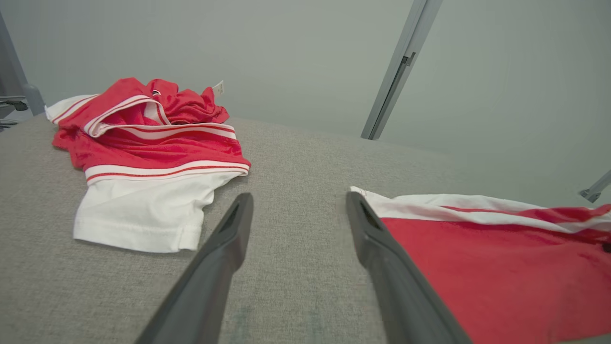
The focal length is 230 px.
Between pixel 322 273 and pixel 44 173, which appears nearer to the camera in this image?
pixel 322 273

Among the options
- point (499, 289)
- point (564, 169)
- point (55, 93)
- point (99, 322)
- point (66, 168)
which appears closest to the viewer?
point (99, 322)

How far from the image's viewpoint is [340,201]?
261 mm

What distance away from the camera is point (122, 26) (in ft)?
1.737

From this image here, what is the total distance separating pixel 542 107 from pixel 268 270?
39.15 inches

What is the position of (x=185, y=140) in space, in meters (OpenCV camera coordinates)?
(-0.142, -0.052, 0.275)

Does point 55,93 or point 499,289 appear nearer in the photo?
point 499,289

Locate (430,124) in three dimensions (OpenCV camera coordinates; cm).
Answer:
(40.0, -18.8, 73.9)

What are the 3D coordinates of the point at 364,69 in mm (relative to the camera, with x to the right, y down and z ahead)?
(159, -307, 622)

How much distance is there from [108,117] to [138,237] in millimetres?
158

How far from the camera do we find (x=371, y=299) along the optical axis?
18.1cm

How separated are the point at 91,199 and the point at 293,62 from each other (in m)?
0.549

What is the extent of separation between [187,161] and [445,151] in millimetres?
830

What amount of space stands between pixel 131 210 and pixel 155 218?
2.2cm

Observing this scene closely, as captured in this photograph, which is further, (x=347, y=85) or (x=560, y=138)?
(x=560, y=138)

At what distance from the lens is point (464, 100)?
0.689 metres

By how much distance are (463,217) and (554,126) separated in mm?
866

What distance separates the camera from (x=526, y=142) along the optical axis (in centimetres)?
78.6

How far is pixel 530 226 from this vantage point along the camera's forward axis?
10.29 inches

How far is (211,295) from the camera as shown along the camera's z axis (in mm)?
64

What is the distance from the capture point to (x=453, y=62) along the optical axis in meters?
0.624

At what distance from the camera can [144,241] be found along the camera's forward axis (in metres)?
0.168

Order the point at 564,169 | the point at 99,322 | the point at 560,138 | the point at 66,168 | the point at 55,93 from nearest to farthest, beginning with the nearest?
the point at 99,322 → the point at 66,168 → the point at 55,93 → the point at 560,138 → the point at 564,169
